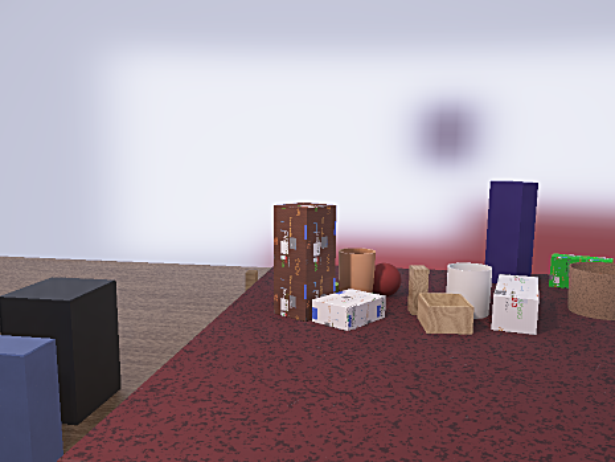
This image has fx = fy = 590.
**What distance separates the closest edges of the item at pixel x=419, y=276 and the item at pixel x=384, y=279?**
70 mm

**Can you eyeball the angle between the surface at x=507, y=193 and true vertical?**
0 degrees

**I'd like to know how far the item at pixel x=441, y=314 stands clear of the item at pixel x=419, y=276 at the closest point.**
15 mm

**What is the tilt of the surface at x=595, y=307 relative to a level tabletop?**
86 degrees

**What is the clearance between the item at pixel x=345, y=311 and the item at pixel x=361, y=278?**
29 mm

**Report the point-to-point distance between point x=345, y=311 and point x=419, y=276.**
168 mm

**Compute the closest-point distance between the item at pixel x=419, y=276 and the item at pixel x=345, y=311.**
53 mm

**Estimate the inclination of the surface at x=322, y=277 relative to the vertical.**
0 degrees

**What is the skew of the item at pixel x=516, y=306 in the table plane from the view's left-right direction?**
69 degrees

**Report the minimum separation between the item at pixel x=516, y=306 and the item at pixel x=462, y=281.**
9 mm

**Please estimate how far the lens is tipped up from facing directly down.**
82 degrees

